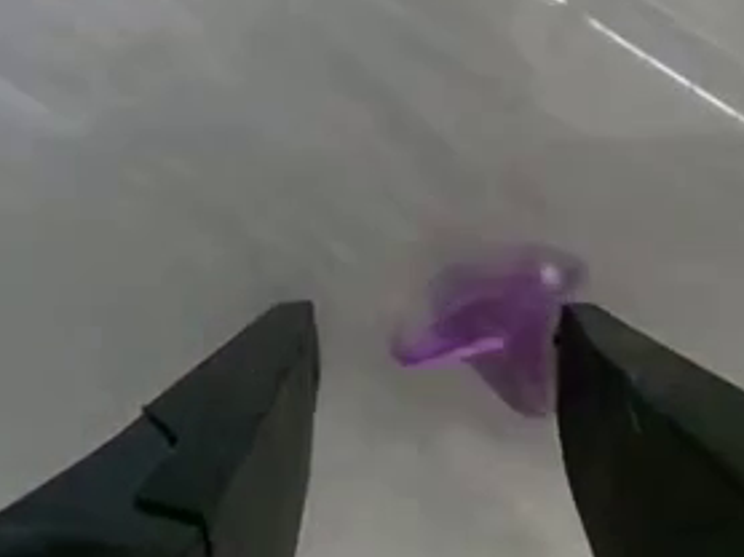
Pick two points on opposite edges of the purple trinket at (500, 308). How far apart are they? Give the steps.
Actual span: about 1.7 cm
Edges: (474, 371), (526, 248)
Span in pixels = sqrt((526 - 474)^2 + (371 - 248)^2) = 134 px
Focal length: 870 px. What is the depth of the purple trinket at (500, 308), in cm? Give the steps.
Depth = focal length * actual span / span in pixels = 870 * 1.7 / 134 = 11.0 cm
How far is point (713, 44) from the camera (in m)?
0.102
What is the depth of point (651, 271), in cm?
10.7
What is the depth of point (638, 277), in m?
0.107
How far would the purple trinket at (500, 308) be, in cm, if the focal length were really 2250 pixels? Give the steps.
Depth = focal length * actual span / span in pixels = 2250 * 1.7 / 134 = 28.5 cm
